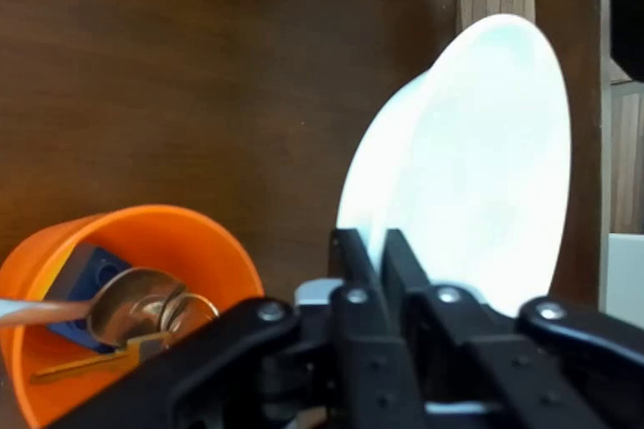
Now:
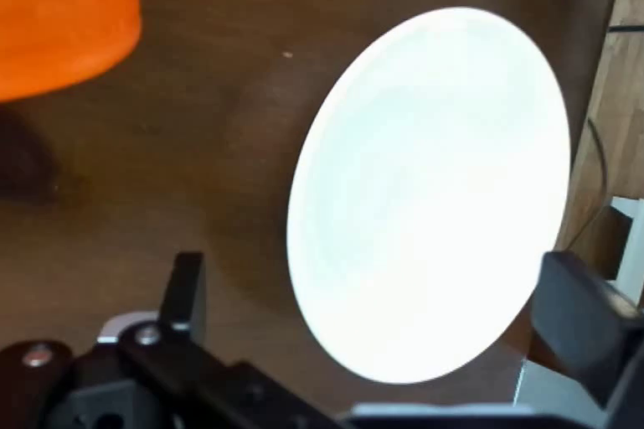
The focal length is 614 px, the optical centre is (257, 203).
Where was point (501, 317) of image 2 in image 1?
hidden
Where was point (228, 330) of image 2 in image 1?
out of view
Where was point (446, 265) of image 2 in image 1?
hidden
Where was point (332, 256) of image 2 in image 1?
hidden
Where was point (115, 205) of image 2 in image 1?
hidden
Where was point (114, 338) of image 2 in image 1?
on the gripper
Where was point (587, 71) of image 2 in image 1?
hidden
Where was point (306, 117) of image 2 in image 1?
hidden
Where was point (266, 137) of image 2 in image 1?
hidden
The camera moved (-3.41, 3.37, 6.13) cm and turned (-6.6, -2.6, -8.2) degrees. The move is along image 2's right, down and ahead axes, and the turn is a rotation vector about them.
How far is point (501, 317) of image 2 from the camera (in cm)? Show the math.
In image 1: hidden, so can't triangulate
Estimated depth ≈ 29.5 cm
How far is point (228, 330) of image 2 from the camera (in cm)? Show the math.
In image 1: out of view, so can't triangulate
Estimated depth ≈ 23.7 cm
